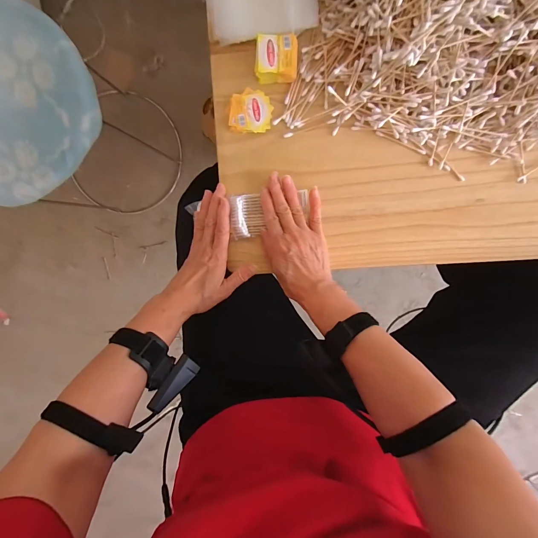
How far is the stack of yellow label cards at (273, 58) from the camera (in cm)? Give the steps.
Opposite edges: (276, 34), (276, 83)
Physical span ≈ 6.0 cm
Span in the image = 83 - 34 = 49 px
Focal length ≈ 300 px
Depth = focal length × physical span / span in the image = 300 × 6.0 / 49 = 36.7 cm
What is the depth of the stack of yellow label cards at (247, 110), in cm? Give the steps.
Opposite edges: (229, 109), (273, 109)
Physical span ≈ 5.8 cm
Span in the image = 273 - 229 = 44 px
Depth = focal length × physical span / span in the image = 300 × 5.8 / 44 = 39.5 cm
